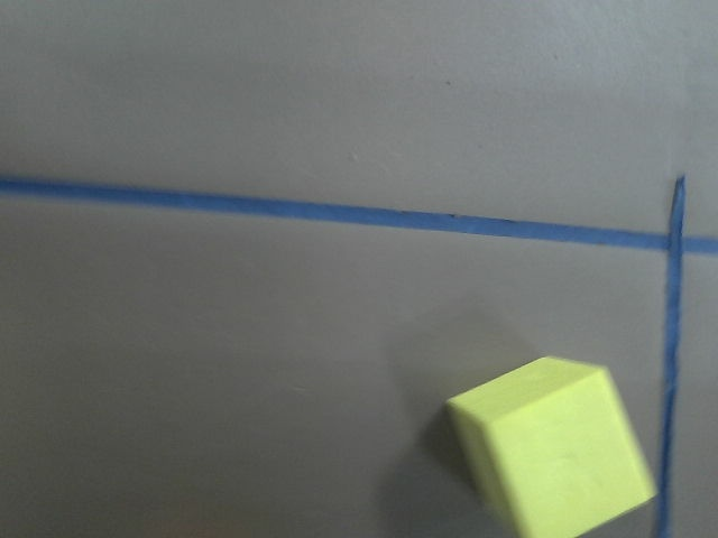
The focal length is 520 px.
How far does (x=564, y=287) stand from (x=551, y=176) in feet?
0.195

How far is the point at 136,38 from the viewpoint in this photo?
0.260 metres

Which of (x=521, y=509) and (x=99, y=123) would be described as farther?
(x=99, y=123)

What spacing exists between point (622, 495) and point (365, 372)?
12.2cm

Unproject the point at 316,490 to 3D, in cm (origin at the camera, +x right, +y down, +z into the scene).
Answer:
(-2.1, 10.7, 25.5)

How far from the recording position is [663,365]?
0.910ft

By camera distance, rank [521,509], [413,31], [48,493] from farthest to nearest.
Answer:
1. [413,31]
2. [48,493]
3. [521,509]

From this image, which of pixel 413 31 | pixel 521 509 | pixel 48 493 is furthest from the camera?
pixel 413 31

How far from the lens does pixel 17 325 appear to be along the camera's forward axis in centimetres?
24.6

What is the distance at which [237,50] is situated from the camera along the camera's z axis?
0.869 feet

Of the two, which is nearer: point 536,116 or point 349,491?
point 349,491

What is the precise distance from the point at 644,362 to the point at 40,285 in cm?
30.7

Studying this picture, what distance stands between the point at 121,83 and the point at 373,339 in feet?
0.584

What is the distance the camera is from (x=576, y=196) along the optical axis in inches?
10.95

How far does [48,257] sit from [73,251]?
1.2 cm

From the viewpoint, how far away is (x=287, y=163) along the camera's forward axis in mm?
264

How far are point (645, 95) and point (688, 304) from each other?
0.382ft

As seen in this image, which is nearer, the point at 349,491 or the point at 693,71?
the point at 349,491

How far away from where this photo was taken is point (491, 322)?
0.269 metres

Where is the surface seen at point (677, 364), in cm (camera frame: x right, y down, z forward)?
(17.0, 5.0, 27.8)

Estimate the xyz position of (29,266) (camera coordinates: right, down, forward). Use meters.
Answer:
(-0.157, -0.003, 0.248)

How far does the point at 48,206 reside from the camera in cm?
25.1

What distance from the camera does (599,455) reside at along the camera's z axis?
213mm
